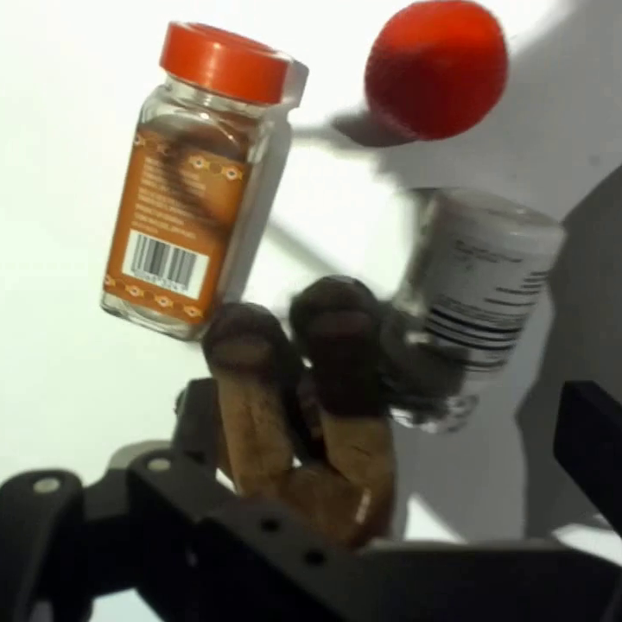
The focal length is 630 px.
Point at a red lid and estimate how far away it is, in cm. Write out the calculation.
Location: (227, 63)
Edges: (164, 43), (283, 82)
Apparent span = sqrt((283 - 164)**2 + (82 - 43)**2) = 125 px
Physical span ~ 4.1 cm
Distance = focal length * physical span / apparent span = 630 * 4.1 / 125 = 20.7 cm
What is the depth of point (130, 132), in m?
0.26
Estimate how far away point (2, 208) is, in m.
0.29
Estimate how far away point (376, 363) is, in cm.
23.5
